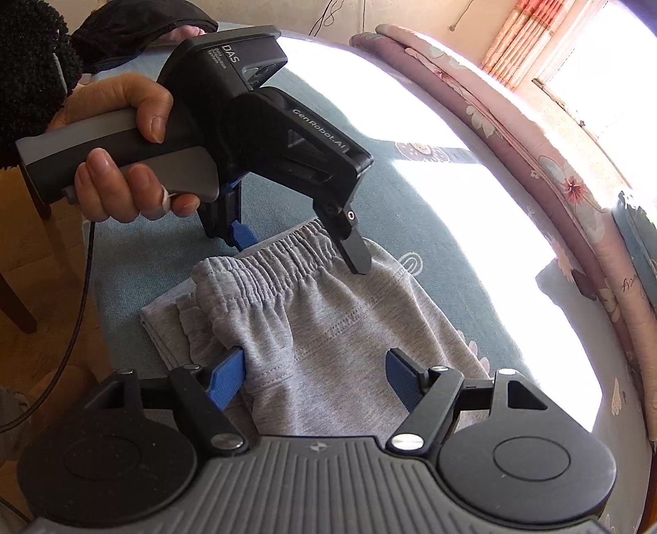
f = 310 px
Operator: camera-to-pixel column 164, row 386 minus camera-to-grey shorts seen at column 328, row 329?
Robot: About -155 millimeters.
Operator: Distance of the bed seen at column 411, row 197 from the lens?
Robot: About 445 millimeters.
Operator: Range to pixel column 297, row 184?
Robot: About 152 millimeters.
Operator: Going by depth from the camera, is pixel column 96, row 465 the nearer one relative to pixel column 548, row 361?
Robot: Yes.
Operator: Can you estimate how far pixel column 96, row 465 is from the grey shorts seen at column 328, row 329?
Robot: About 203 millimeters.
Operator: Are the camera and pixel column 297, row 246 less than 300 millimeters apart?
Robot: Yes.
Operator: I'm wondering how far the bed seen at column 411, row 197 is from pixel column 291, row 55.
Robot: About 561 millimeters.
